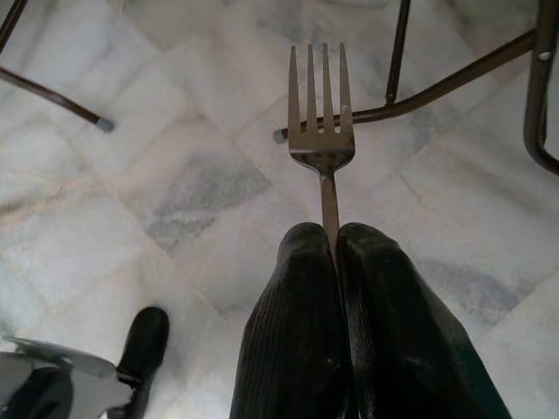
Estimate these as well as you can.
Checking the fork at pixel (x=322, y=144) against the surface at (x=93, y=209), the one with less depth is the fork at pixel (x=322, y=144).
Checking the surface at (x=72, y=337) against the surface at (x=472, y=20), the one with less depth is the surface at (x=72, y=337).
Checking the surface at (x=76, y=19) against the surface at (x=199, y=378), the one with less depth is the surface at (x=199, y=378).
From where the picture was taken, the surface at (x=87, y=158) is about 75.1 cm away.
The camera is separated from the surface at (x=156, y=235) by 69.9 cm.
